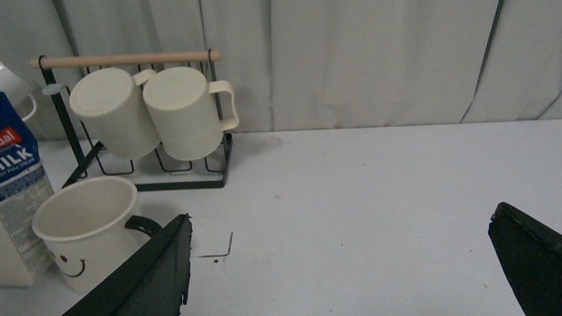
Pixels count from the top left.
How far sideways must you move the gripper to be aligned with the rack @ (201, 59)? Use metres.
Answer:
0.132 to the left
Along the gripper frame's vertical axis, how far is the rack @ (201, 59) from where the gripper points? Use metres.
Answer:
0.087 down
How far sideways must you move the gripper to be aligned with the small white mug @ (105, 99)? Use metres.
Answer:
0.227 to the left
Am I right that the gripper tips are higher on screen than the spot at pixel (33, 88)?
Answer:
No.
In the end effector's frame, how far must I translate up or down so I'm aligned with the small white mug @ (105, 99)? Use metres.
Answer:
0.106 down
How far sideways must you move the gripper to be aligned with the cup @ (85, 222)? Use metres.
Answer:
0.242 to the left
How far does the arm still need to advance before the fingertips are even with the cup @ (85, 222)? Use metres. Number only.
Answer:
0.224
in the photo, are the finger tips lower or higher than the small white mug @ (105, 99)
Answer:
Lower.
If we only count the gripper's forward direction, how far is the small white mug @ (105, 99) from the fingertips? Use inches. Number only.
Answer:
12.0
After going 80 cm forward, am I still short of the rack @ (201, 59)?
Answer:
No.
